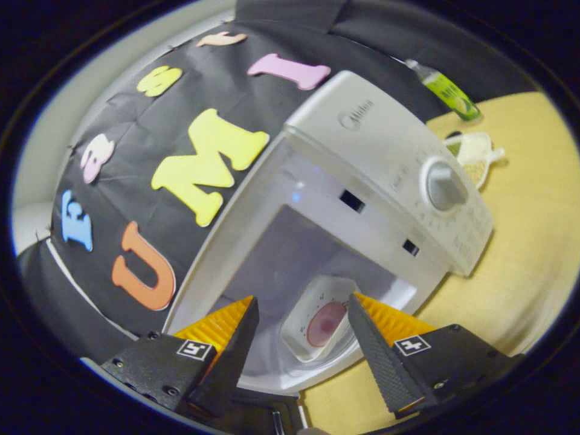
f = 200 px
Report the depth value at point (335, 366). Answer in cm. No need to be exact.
approx. 18 centimetres
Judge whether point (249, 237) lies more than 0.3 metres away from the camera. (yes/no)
no
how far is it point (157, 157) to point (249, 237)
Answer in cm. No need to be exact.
approx. 65 centimetres
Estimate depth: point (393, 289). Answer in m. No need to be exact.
approx. 0.20 metres
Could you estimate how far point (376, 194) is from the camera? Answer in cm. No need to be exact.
approx. 12 centimetres
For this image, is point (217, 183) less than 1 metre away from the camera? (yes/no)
yes
